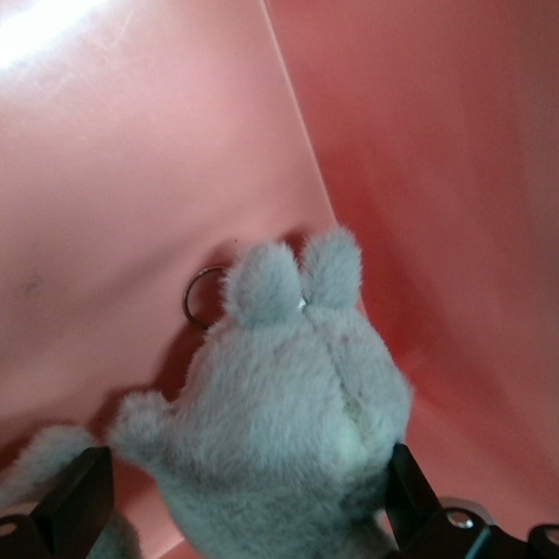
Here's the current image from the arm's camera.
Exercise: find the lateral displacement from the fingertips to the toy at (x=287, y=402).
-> right by 1.3 cm
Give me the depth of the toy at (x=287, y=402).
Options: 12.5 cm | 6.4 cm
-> 12.5 cm
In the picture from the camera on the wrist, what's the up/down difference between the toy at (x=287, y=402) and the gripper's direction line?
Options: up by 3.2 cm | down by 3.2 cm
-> up by 3.2 cm
